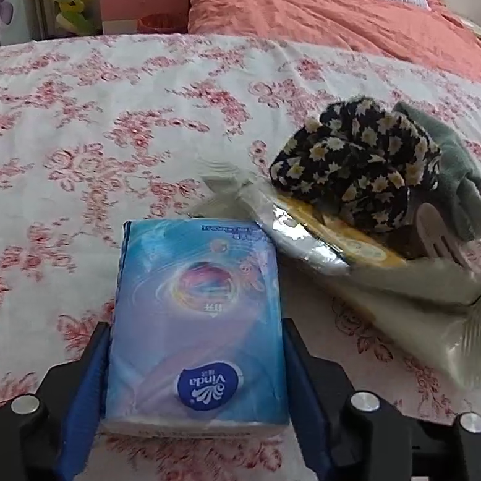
What is the Euclidean distance between the blue Vinda tissue pack at (x=196, y=352) and the black daisy-print scrunchie at (x=360, y=156)?
(A) 23 cm
(B) 11 cm
=> (B) 11 cm
Would you mind estimating how wide the blue Vinda tissue pack at (x=196, y=352) is?
(A) 3 cm
(B) 8 cm
(C) 5 cm
=> (C) 5 cm
What depth does the camera see the blue Vinda tissue pack at (x=196, y=352) at?
(A) 41 cm
(B) 82 cm
(C) 21 cm
(D) 11 cm
=> (D) 11 cm
Who's farther from the camera here, the red basket at (x=158, y=23) or the black daisy-print scrunchie at (x=360, y=156)?
(A) the black daisy-print scrunchie
(B) the red basket
=> (B) the red basket
